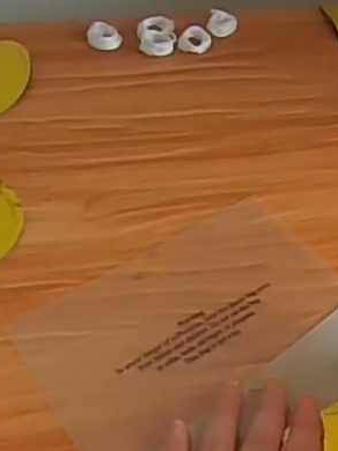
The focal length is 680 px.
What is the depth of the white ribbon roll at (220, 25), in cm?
65.2
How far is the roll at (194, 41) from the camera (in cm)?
63.1
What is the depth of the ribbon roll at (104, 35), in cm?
63.2
